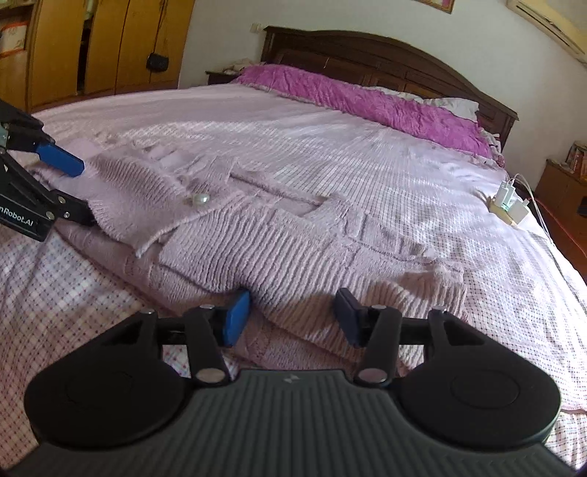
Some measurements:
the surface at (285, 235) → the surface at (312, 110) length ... 112.3cm.
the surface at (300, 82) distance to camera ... 142.6cm.
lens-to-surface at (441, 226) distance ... 38.7cm.
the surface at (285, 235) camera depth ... 19.0cm.
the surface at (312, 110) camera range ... 116.6cm.
